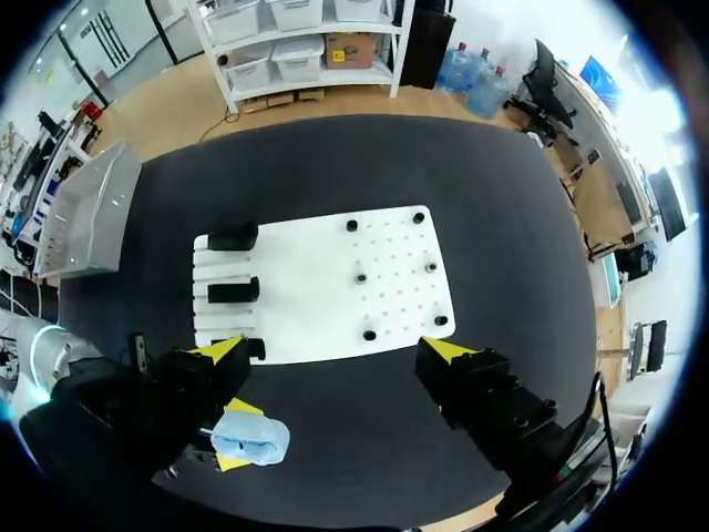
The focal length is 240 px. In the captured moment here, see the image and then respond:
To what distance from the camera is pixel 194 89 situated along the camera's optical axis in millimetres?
1494

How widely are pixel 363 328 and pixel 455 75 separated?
6.542 feet

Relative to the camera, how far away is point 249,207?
10.92 inches

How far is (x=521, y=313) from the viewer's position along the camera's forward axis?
23.9cm

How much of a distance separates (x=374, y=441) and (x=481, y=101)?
6.541 feet

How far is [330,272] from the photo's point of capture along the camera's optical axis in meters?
0.248

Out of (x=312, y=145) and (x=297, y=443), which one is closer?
(x=297, y=443)

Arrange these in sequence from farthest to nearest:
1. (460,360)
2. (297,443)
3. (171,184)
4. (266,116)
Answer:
(266,116), (171,184), (297,443), (460,360)

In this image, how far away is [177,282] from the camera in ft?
0.821

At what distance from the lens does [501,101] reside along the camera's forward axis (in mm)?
1132

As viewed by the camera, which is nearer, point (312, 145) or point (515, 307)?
point (515, 307)

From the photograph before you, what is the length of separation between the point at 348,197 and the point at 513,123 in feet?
6.822

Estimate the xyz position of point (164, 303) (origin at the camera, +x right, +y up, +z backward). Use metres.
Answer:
(-0.233, -0.059, -0.242)

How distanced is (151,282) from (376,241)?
1.017 ft

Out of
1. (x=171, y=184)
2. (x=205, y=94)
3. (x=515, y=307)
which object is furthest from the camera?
(x=205, y=94)

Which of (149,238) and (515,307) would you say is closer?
(515,307)

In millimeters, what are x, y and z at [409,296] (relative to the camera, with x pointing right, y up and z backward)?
(73, -40, -241)

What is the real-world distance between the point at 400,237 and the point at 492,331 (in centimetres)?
16.6

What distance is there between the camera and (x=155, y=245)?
264mm

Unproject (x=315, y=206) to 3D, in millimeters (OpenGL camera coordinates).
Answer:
(-31, 63, -277)

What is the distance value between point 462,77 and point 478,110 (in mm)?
301

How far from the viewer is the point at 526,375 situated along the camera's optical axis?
0.705ft

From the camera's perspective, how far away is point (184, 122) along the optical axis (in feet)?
4.444
